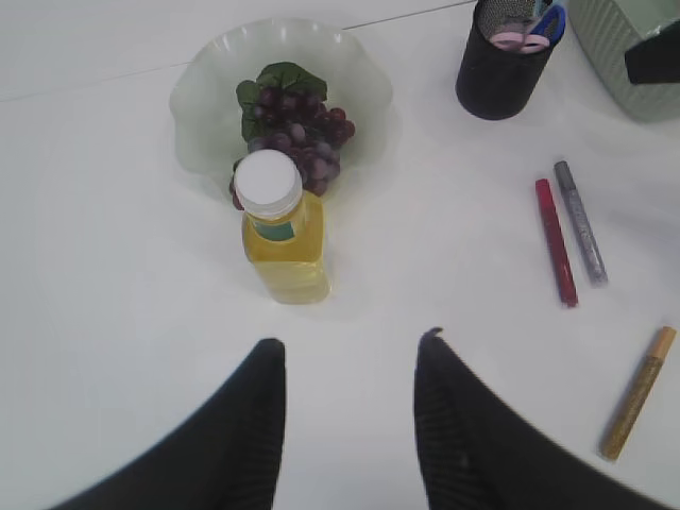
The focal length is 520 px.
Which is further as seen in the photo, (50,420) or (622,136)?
(622,136)

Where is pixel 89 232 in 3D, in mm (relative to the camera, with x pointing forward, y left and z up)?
(532, 254, 6)

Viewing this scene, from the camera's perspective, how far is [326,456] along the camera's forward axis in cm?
44.7

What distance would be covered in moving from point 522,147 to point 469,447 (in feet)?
1.68

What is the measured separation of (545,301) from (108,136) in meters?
0.48

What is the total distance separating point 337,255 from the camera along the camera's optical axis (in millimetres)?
511

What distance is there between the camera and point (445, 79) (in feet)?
1.89

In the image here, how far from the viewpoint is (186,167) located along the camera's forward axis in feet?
1.63

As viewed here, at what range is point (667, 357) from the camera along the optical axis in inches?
18.22

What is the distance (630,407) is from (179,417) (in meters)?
0.39

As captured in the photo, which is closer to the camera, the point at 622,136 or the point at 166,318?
the point at 166,318

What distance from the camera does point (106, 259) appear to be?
1.709ft

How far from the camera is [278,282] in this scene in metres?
0.42

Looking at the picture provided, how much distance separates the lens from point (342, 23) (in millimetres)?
611

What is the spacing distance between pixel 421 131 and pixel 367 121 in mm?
65

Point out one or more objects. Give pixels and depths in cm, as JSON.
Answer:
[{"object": "bottle", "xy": [282, 227], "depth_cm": 34.6}, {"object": "gold glue", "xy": [638, 394], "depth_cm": 44.1}]

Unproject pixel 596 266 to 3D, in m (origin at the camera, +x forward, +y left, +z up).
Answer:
(0.484, -0.235, -0.026)

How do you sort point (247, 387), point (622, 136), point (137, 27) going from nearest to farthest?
point (247, 387)
point (622, 136)
point (137, 27)
